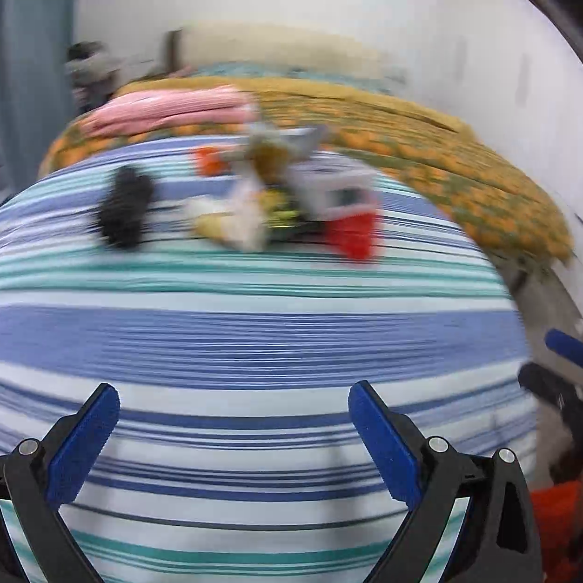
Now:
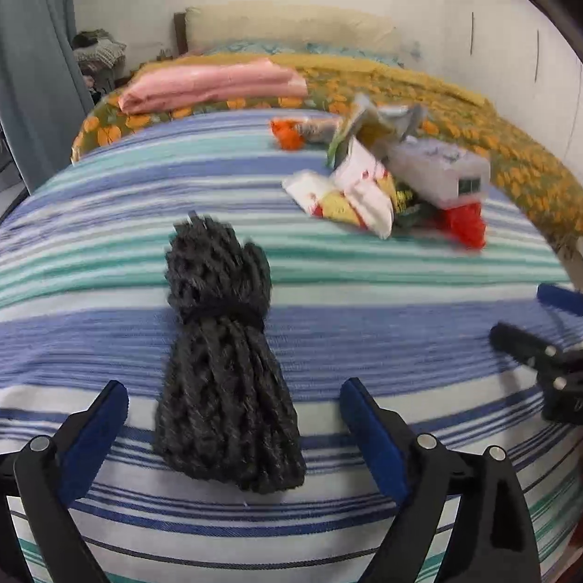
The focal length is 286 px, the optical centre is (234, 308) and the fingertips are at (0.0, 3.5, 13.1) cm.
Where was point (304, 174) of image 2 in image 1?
[202, 197]
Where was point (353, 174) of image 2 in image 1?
[242, 195]
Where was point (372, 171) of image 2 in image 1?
[258, 191]
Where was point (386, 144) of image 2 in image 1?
[280, 164]
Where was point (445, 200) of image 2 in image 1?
[320, 213]
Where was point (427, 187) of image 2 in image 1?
[307, 201]
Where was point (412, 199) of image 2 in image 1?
[300, 215]
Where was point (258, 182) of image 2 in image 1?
[170, 205]
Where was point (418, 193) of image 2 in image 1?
[305, 208]
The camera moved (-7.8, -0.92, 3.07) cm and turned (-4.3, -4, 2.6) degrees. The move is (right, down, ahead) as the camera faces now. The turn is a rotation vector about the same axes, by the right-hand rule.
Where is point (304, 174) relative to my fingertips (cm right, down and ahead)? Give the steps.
Same point in image 1: (202, 197)
Lens distortion: too large to triangulate
Depth ≈ 21.1 cm
Right of the camera ≈ 5.8 cm
Down from the camera ≈ -11.0 cm
From the fingertips = (right, down, depth) − fingertips = (5.8, -11.0, 21.1) − (0.0, 3.5, 13.1) = (5.8, -14.5, 8.0) cm
Between the fingers? no
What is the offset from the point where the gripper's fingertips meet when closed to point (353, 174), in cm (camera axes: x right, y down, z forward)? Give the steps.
Same point in image 1: (242, 195)
Lens distortion: too large to triangulate
Depth ≈ 19.8 cm
Right of the camera ≈ 9.6 cm
Down from the camera ≈ -10.8 cm
From the fingertips = (right, down, depth) − fingertips = (9.6, -10.8, 19.8) − (0.0, 3.5, 13.1) = (9.6, -14.3, 6.7) cm
Between the fingers? no
